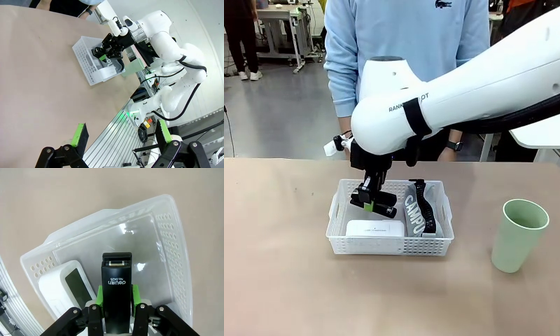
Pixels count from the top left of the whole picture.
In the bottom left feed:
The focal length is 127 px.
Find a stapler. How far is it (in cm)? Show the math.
Pixel: (117, 287)
Endpoints: (103, 293), (131, 293)
Apparent size = 131 − 103 = 28 px
True size ≈ 2.7 cm
Depth = focal length × true size / apparent size = 127 × 2.7 / 28 = 12.2 cm
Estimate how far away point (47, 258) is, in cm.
20.5
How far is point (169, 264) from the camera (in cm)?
19.2
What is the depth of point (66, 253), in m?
0.221
